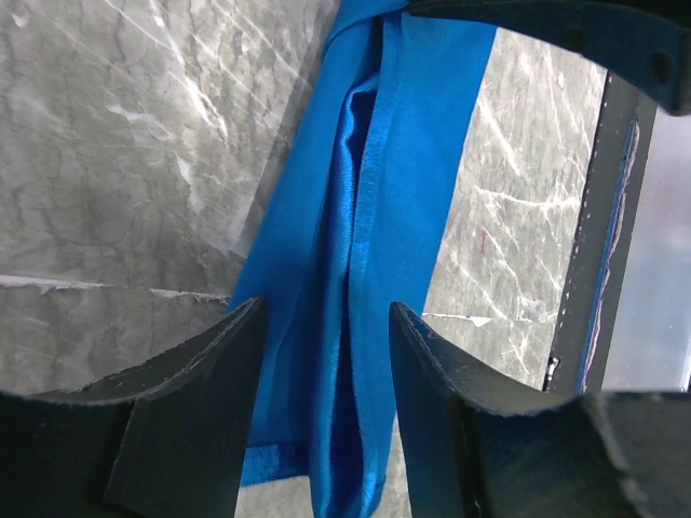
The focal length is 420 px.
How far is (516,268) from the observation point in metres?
0.289

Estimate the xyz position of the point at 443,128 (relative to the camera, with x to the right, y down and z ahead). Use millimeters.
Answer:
(47, -63, 201)

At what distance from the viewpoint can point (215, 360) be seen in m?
0.092

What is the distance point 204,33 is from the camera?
5.45 inches

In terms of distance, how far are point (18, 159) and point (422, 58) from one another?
155 millimetres

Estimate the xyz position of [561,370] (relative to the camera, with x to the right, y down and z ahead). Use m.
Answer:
(0.187, 0.094, 0.360)

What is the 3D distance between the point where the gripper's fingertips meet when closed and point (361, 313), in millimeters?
23

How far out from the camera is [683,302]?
60.5 centimetres

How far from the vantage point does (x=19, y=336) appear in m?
0.118

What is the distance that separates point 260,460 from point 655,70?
6.60 inches

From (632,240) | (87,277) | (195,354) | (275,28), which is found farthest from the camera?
(632,240)

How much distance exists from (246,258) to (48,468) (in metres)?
0.110

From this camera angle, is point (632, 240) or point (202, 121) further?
point (632, 240)

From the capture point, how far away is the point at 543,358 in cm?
33.8

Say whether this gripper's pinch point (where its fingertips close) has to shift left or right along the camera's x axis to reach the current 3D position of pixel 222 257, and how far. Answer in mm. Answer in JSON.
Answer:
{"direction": "left", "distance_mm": 38}

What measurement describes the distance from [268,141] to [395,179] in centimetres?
5.8

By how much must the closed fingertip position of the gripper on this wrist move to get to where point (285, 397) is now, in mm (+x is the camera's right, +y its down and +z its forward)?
(-17, 35, 14)

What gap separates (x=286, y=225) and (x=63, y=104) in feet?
0.249

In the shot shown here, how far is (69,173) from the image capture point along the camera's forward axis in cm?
12.0

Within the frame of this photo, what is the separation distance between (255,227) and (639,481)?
5.68 inches

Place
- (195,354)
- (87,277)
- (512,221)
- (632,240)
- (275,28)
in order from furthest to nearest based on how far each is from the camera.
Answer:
(632,240) > (512,221) > (275,28) > (87,277) > (195,354)

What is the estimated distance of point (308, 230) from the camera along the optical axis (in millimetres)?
160

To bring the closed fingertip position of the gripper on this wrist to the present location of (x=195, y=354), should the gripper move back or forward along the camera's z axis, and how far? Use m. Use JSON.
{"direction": "back", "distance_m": 0.055}

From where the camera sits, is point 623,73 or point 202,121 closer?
point 623,73

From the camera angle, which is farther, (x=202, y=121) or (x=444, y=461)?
(x=202, y=121)

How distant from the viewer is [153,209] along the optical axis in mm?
136

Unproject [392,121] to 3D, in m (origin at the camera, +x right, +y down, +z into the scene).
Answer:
(0.020, -0.058, 0.175)
